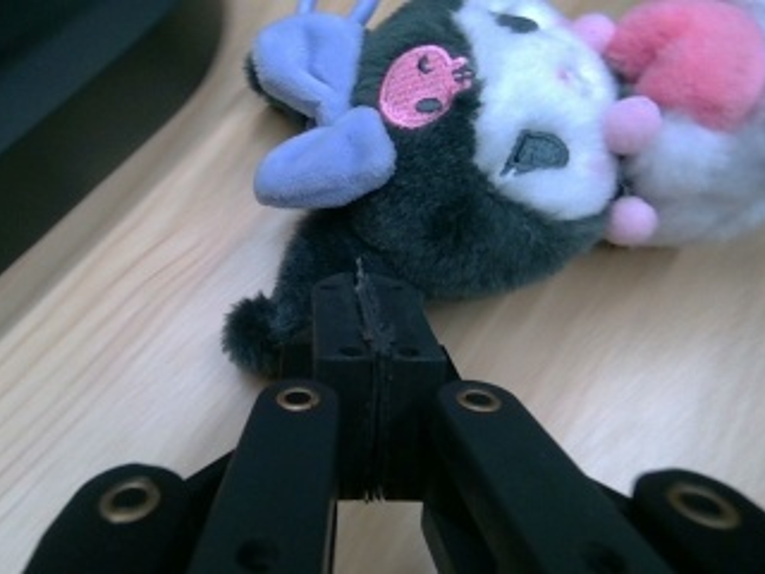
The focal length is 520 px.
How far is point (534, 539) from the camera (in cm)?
4.8
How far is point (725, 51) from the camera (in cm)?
10.0
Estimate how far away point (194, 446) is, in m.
0.118
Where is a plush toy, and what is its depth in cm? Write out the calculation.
Position in the image: (448, 171)
Endpoints: (256, 187), (617, 187)
Span in the image = 617 − 256 = 361 px
Physical span ≈ 7.3 cm
Depth = focal length × physical span / span in the image = 520 × 7.3 / 361 = 10.5 cm
